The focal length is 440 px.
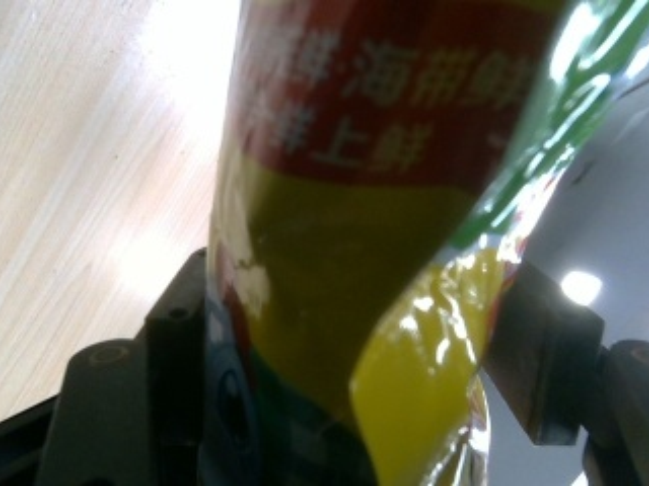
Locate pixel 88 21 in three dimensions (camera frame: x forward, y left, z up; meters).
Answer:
(0.159, 0.088, 0.082)

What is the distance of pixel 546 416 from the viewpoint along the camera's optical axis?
0.079 meters

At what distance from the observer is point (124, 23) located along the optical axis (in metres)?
0.170

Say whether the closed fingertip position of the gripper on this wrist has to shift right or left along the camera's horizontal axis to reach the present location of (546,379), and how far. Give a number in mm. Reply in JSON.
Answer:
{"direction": "right", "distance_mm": 34}

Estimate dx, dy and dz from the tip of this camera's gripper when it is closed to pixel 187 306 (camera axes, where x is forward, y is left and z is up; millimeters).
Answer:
(-36, 29, -5)

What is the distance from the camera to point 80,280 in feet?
0.778

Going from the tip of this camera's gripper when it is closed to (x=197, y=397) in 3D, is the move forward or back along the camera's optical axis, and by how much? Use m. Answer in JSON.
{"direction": "back", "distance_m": 0.039}

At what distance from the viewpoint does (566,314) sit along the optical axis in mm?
77

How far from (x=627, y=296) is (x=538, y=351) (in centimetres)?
287.6

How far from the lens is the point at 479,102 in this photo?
4.7 cm

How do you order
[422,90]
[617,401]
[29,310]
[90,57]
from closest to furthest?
1. [422,90]
2. [617,401]
3. [90,57]
4. [29,310]

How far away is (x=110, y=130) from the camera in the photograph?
0.196 meters

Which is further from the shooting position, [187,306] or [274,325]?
[187,306]

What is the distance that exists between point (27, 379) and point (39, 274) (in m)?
0.077

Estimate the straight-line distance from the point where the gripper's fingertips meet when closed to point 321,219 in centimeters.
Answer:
6.1

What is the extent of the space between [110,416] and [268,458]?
22mm

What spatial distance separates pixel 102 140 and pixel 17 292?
86mm

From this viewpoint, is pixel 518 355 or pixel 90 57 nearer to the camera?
pixel 518 355

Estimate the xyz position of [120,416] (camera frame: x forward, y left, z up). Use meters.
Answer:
(0.055, 0.026, -0.022)

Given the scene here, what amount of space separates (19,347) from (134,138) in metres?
0.129

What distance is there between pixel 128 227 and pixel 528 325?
0.222 m

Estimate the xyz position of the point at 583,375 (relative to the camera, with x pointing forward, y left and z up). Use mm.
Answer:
(77, -44, -23)

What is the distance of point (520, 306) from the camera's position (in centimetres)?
8.4

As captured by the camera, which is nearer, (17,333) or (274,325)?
(274,325)

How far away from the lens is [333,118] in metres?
0.048

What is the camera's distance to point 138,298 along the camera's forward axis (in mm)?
288

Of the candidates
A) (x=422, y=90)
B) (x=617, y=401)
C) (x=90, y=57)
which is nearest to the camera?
(x=422, y=90)
